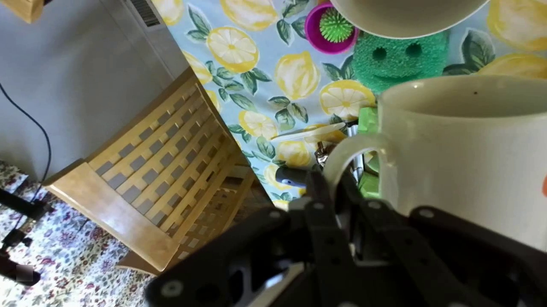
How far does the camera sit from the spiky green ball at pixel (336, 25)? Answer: Its depth is about 34.2 cm.
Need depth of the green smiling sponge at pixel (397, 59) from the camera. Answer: The camera is 34.1 cm from the green smiling sponge at pixel (397, 59).
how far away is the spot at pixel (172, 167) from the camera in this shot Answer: 95.4 cm, roughly.
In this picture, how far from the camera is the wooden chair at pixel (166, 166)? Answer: Close to 93.6 cm.
